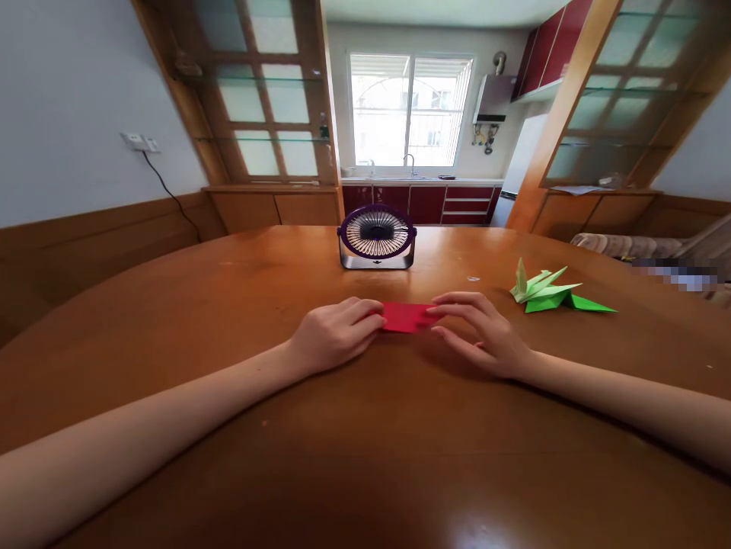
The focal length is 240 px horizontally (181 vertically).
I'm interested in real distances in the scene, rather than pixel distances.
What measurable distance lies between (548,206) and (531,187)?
0.251m

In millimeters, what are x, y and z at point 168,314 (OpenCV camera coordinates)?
(-296, 82, 396)

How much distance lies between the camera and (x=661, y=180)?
1579 mm

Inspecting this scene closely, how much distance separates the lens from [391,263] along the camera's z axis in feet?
1.807

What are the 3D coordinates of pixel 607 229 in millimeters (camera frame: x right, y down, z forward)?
(1939, -476, 1785)

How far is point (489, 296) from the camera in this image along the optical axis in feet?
1.388

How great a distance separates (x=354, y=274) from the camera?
0.523m

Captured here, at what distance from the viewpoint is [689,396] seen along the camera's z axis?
181 millimetres

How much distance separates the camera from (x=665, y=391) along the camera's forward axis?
0.187m

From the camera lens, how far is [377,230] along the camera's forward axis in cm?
51.0

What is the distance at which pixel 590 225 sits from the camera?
67.97 inches

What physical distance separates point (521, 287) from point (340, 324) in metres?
0.330

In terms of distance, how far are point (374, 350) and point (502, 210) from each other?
9.406 ft

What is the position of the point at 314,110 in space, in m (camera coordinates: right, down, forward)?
(-0.311, -1.373, 1.579)

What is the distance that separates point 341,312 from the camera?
247mm
